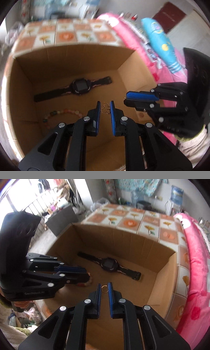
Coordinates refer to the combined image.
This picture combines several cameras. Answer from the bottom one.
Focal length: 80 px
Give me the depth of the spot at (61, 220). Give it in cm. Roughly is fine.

113 cm

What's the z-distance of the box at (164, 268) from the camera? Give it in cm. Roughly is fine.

16 cm

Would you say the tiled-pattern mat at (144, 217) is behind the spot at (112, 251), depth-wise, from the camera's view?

yep

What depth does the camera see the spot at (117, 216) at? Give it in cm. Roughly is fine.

39 cm

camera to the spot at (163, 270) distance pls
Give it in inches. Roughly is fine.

6 in

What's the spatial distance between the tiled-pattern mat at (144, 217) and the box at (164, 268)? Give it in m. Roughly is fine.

0.35 m

